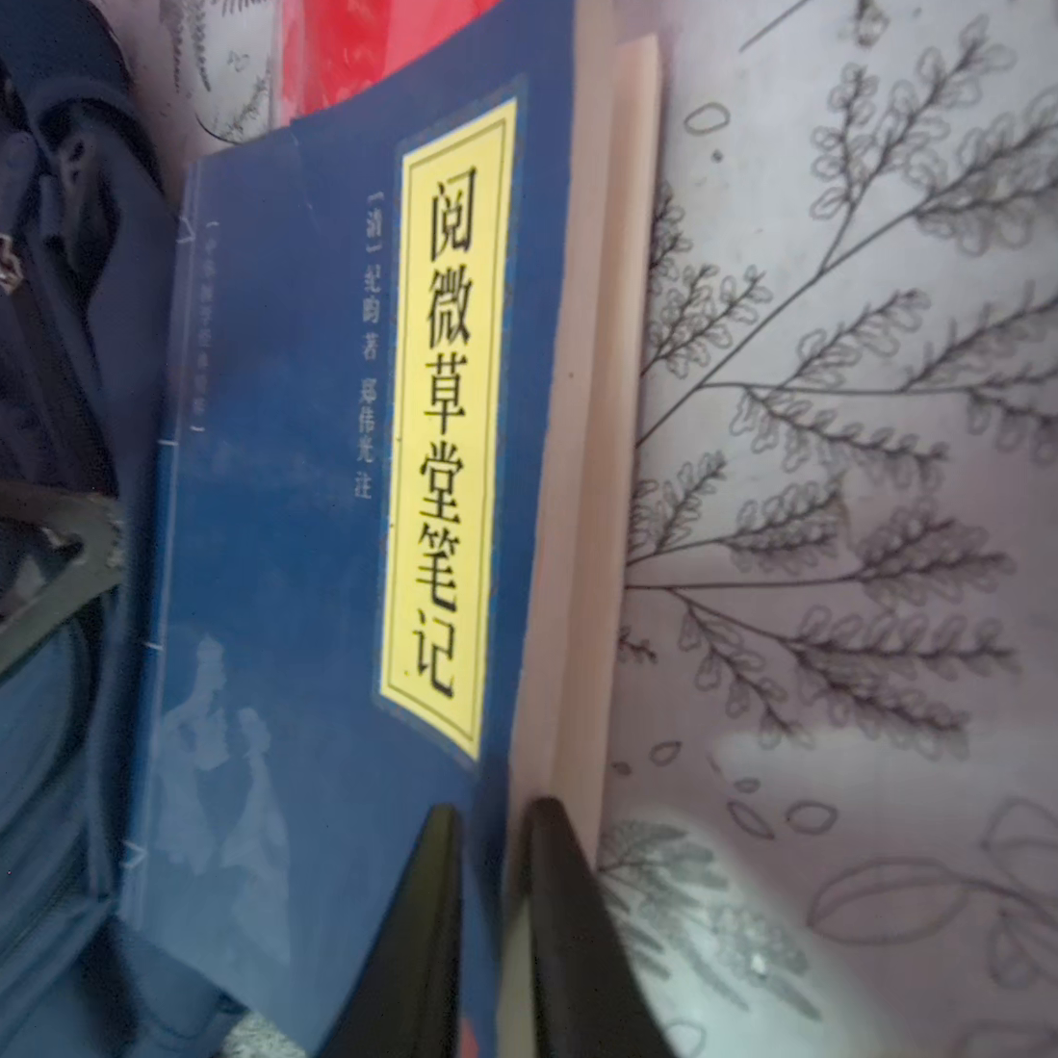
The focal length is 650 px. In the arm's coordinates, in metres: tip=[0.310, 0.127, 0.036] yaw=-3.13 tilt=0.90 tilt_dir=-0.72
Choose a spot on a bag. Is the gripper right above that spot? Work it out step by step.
Bag: pixel (13, 224)
Going straight down, the gripper lands at: (487, 842)
Error right in the image: about -0.174 m
Error up in the image: about 0.133 m
Image right, in the arm's axes = (cos(yaw), sin(yaw)) = (cos(-3.13), sin(-3.13)) = (-1.000, -0.012)
Image up, in the arm's axes = (-sin(yaw), cos(yaw)) = (0.012, -1.000)
Move = error right * image right + error up * image up = -0.174 * (-1.000, -0.012) + 0.133 * (0.012, -1.000) = (0.176, -0.131) m
Goal = tip + move = (0.310, 0.127) + (0.176, -0.131) = (0.486, -0.004) m
Distance to move = sqrt(0.176^2 + (-0.131)^2) = 0.219 m
Lined up (within 0.02 m)? 0.219 >= 0.02, so no
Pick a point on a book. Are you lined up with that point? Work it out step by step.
Book: pixel (411, 300)
Going straight down, the gripper lands at: (487, 842)
Error right in the image: about -0.014 m
Error up in the image: about 0.079 m
Image right, in the arm's axes = (cos(yaw), sin(yaw)) = (cos(-3.13), sin(-3.13)) = (-1.000, -0.012)
Image up, in the arm's axes = (-sin(yaw), cos(yaw)) = (0.012, -1.000)
Move = error right * image right + error up * image up = -0.014 * (-1.000, -0.012) + 0.079 * (0.012, -1.000) = (0.015, -0.079) m
Goal = tip + move = (0.310, 0.127) + (0.015, -0.079) = (0.325, 0.048) m
Distance to move = sqrt(0.015^2 + (-0.079)^2) = 0.080 m
Lined up (within 0.02 m)? 0.080 >= 0.02, so no
